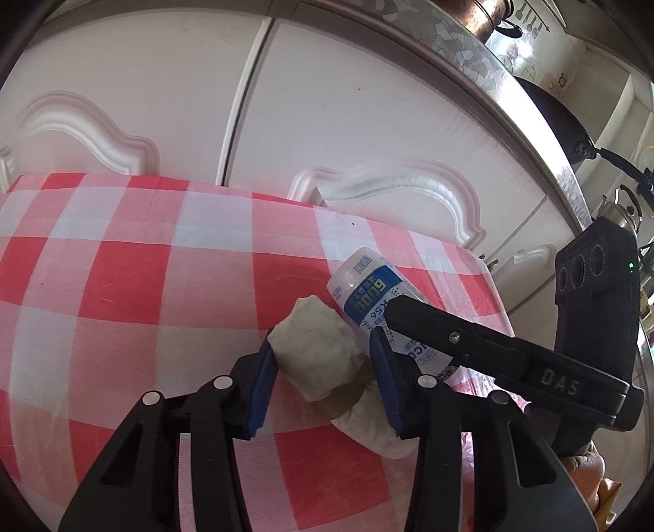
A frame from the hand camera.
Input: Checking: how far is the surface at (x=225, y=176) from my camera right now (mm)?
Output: roughly 192 millimetres
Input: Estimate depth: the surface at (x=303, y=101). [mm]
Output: roughly 154 millimetres
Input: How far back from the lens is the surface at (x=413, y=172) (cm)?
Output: roughly 22.2 centimetres
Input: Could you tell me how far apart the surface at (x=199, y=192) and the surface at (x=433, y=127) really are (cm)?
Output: roughly 20.7 centimetres
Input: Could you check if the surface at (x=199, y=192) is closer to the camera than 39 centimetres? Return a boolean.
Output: true
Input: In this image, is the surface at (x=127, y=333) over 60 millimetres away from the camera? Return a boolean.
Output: true
